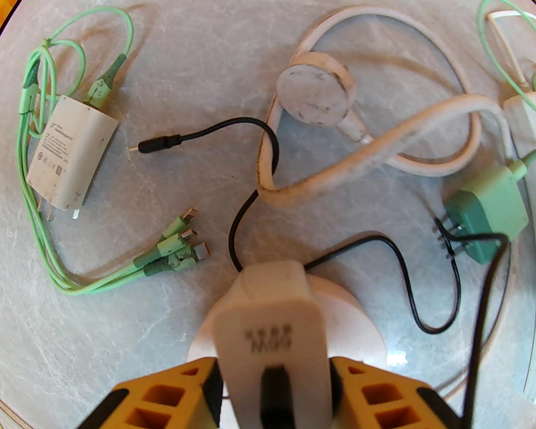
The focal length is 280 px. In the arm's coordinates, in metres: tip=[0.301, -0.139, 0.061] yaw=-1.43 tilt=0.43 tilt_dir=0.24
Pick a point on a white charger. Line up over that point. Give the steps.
White charger: pixel (69, 153)
Spot straight below the gripper: (250, 353)
Error right in the image: about -0.099 m
Error up in the image: about 0.082 m
Image right, in the arm's axes = (cos(yaw), sin(yaw)) = (cos(-1.43), sin(-1.43)) = (0.140, -0.990)
Image up, in the arm's axes = (-sin(yaw), cos(yaw)) = (0.990, 0.140)
Move = error right * image right + error up * image up = -0.099 * (0.140, -0.990) + 0.082 * (0.990, 0.140) = (0.067, 0.109) m
New position = tip + move = (0.301, -0.139) + (0.067, 0.109) = (0.368, -0.030) m
Distance to move = sqrt(0.067^2 + 0.109^2) = 0.128 m
Lined up before the move (within 0.02 m)? 0.128 >= 0.02, so no
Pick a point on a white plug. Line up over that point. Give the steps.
White plug: pixel (268, 318)
Spot straight below the gripper: (250, 353)
Error right in the image: about 0.006 m
Error up in the image: about 0.023 m
Image right, in the arm's axes = (cos(yaw), sin(yaw)) = (cos(-1.43), sin(-1.43)) = (0.140, -0.990)
Image up, in the arm's axes = (-sin(yaw), cos(yaw)) = (0.990, 0.140)
Move = error right * image right + error up * image up = 0.006 * (0.140, -0.990) + 0.023 * (0.990, 0.140) = (0.024, -0.003) m
New position = tip + move = (0.301, -0.139) + (0.024, -0.003) = (0.325, -0.142) m
Distance to move = sqrt(0.024^2 + (-0.003)^2) = 0.024 m
Lined up before the move (within 0.02 m)? 0.024 >= 0.02, so no
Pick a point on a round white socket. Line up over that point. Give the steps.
Round white socket: pixel (362, 322)
Spot straight below the gripper: (250, 353)
Error right in the image: about 0.050 m
Error up in the image: about -0.001 m
Image right, in the arm's axes = (cos(yaw), sin(yaw)) = (cos(-1.43), sin(-1.43)) = (0.140, -0.990)
Image up, in the arm's axes = (-sin(yaw), cos(yaw)) = (0.990, 0.140)
Move = error right * image right + error up * image up = 0.050 * (0.140, -0.990) + (-0.001) * (0.990, 0.140) = (0.006, -0.050) m
New position = tip + move = (0.301, -0.139) + (0.006, -0.050) = (0.307, -0.189) m
Distance to move = sqrt(0.006^2 + (-0.050)^2) = 0.050 m
Lined up before the move (within 0.02 m)? 0.050 >= 0.02, so no
